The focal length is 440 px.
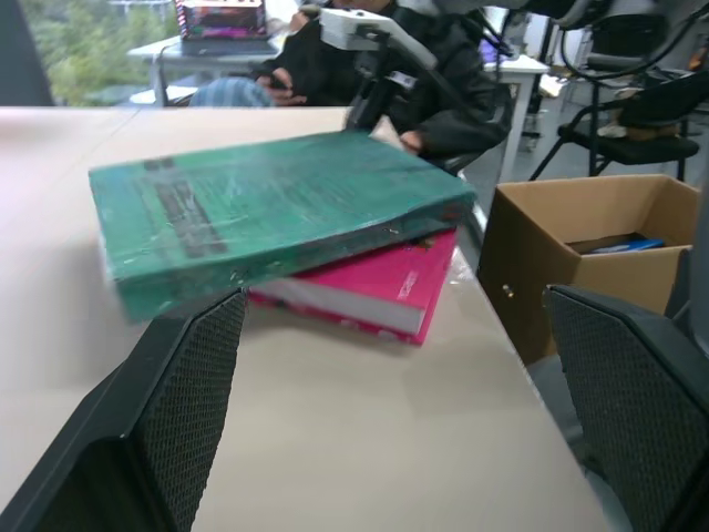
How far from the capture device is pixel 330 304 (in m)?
0.260

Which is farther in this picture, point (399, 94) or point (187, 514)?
point (399, 94)

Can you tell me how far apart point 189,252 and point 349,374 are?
109 mm

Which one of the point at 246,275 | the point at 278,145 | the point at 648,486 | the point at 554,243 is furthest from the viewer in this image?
the point at 554,243

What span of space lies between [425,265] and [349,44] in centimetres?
20.5

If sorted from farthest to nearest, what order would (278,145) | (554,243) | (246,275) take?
(554,243) → (278,145) → (246,275)

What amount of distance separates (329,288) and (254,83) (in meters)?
0.735

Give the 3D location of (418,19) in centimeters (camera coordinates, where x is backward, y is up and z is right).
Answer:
(-35.9, 20.6, 5.2)

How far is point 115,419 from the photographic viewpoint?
0.187 ft

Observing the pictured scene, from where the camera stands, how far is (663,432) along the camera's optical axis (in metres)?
0.063

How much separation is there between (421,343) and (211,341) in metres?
0.186

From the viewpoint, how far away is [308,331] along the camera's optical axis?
0.259 meters

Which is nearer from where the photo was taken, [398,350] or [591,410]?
[591,410]

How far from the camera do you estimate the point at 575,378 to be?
0.292 feet

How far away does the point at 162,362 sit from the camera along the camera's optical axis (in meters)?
0.065

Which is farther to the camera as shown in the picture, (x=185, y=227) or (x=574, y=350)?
(x=185, y=227)

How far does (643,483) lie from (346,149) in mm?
336

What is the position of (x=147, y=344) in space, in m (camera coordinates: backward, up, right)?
(-0.070, -0.012, -0.034)

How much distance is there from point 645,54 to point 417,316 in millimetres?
269

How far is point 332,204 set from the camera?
0.945 feet

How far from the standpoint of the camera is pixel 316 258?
256 mm

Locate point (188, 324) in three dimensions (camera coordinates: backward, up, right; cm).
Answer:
(-7.4, -1.0, -2.8)

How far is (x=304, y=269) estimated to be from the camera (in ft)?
0.842
